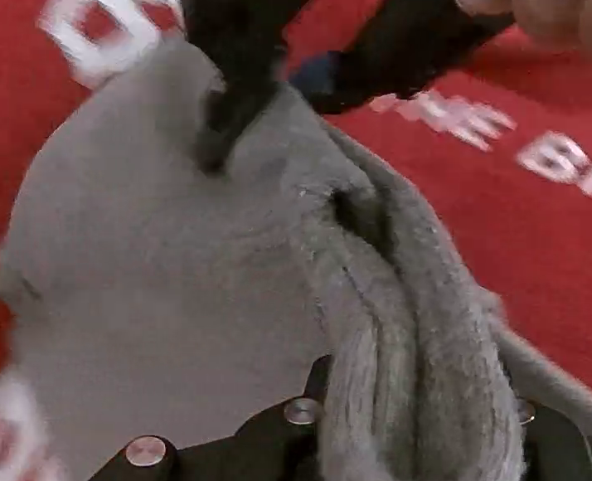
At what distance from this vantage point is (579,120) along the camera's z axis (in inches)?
9.91

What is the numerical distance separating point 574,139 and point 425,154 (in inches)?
3.35

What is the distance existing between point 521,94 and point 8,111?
0.308 meters

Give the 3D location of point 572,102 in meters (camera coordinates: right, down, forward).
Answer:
(0.162, -0.080, 0.262)

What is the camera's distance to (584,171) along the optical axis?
0.760 ft

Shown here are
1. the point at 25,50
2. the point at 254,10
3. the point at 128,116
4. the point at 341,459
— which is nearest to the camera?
the point at 341,459

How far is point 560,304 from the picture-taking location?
0.662 feet

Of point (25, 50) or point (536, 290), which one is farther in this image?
point (25, 50)

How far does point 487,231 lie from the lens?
0.237 metres

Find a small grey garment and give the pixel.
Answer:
(176, 244)

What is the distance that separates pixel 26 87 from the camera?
25.9 centimetres

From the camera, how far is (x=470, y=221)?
244mm

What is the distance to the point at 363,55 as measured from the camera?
0.186m

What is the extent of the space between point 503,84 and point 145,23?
225 mm

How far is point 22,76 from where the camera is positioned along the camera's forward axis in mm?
255

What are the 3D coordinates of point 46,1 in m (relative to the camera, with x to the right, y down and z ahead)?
(-0.149, -0.126, 0.244)

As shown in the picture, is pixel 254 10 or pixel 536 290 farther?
pixel 536 290

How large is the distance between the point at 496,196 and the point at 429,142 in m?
0.058
